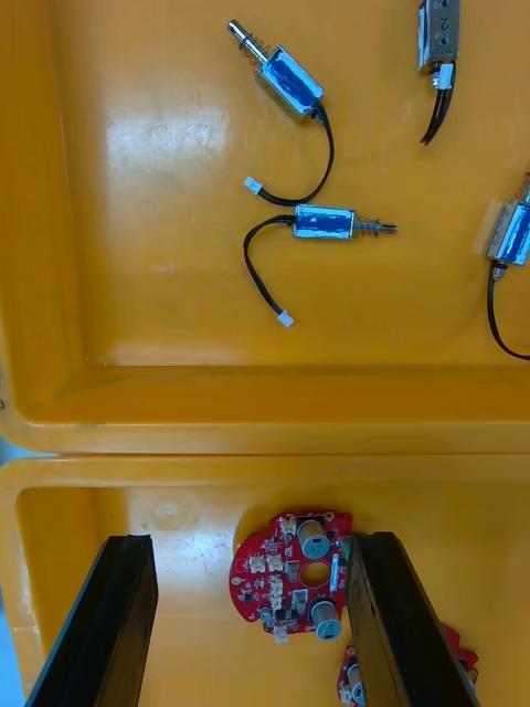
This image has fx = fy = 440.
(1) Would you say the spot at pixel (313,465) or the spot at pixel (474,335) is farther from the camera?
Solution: The spot at pixel (474,335) is farther.
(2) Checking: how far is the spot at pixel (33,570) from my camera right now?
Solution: The camera is 209 mm from the spot at pixel (33,570).
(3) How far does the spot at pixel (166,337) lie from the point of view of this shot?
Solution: It's 242 mm away.
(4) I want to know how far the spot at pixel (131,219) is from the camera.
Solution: The camera is 227 mm from the spot at pixel (131,219).
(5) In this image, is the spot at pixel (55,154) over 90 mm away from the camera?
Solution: yes
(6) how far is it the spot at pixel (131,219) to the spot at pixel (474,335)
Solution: ~196 mm
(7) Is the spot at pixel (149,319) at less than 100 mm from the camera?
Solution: no
